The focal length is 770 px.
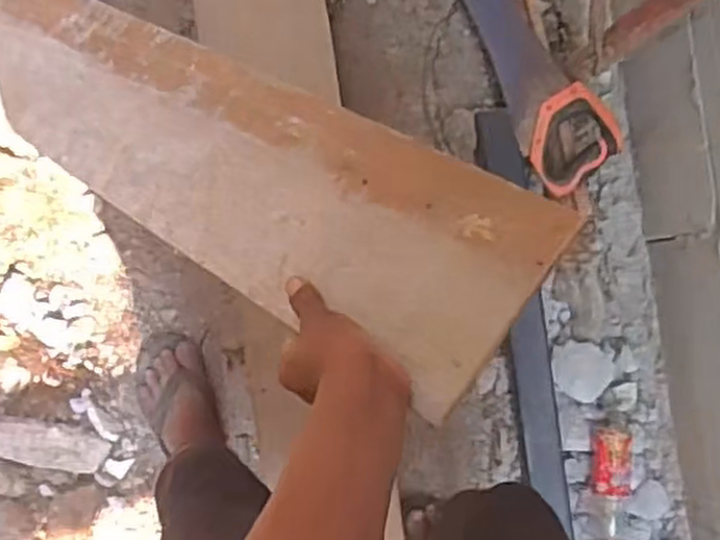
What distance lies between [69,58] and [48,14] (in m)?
0.085

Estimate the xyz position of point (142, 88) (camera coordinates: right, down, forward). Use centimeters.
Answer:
(-21.9, -18.1, 76.9)

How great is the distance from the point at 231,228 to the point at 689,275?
68.5cm

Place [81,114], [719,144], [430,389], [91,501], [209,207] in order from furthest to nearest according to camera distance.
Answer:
[91,501] → [719,144] → [81,114] → [209,207] → [430,389]

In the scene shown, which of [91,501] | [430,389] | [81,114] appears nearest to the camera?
[430,389]

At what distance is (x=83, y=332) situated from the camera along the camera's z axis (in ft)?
3.687

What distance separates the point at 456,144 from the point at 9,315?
0.710 metres

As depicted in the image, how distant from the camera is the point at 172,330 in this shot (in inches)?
44.09

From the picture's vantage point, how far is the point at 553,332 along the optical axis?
46.48 inches

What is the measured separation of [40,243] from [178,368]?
10.97 inches

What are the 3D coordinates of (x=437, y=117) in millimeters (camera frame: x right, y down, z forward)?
(111, -222, 1162)

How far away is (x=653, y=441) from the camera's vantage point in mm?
1196

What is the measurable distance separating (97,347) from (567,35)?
843 mm

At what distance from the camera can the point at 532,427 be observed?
116.8cm

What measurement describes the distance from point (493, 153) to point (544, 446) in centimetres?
44.2

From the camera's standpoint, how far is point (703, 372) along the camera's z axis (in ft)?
3.533

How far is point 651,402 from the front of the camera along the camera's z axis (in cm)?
119.7

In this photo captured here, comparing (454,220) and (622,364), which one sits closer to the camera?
(454,220)

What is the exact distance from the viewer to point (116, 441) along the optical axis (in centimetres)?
111.5

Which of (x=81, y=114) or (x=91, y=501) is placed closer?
(x=81, y=114)

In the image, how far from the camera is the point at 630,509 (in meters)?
1.192

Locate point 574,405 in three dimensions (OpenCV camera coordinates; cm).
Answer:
(32.0, 20.6, 118.2)
